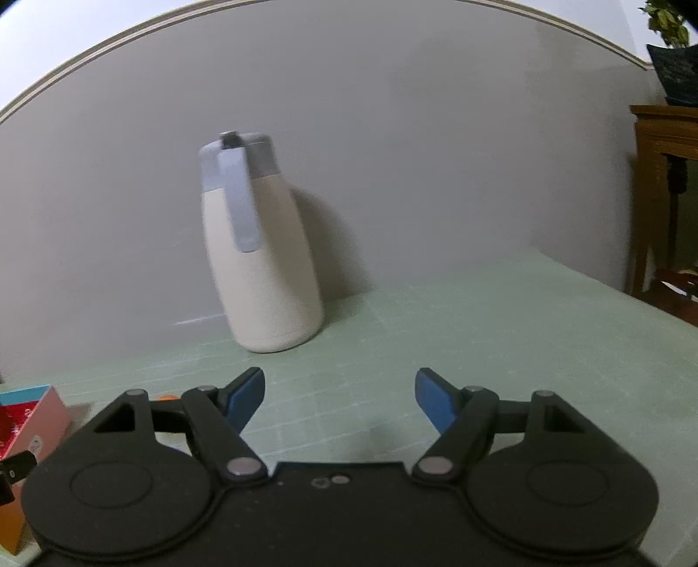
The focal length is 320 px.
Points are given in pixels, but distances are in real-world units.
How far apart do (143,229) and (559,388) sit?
1.899ft

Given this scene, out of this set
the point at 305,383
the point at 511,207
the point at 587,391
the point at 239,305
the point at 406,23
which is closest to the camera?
the point at 587,391

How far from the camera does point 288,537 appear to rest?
0.039 meters

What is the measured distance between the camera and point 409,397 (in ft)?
0.881

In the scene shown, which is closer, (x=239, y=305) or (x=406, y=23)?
(x=239, y=305)

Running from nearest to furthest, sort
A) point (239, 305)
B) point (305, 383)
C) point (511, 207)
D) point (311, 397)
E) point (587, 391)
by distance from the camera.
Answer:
1. point (587, 391)
2. point (311, 397)
3. point (305, 383)
4. point (239, 305)
5. point (511, 207)

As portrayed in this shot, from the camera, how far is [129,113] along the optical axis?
1.223 feet

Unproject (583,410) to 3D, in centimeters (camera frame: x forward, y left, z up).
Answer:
(19.0, -18.8, -8.9)

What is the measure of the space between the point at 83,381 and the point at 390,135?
0.644 meters

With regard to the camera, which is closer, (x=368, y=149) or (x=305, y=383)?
(x=305, y=383)

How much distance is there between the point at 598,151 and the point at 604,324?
0.573m

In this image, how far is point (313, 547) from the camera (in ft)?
0.122

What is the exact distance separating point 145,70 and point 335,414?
0.576 metres

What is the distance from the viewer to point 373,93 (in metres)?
0.440

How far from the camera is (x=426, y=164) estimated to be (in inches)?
19.25

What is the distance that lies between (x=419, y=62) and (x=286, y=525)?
1.981ft

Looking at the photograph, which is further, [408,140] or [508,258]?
[508,258]

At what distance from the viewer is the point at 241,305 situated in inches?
14.64

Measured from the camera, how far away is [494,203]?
530 millimetres

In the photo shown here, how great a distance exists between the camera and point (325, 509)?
0.150 feet

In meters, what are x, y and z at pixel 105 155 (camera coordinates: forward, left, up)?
(0.384, 0.391, 0.232)

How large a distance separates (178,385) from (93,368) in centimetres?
24.7

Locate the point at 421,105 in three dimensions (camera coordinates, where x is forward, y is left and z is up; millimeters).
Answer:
(457, -130, 320)
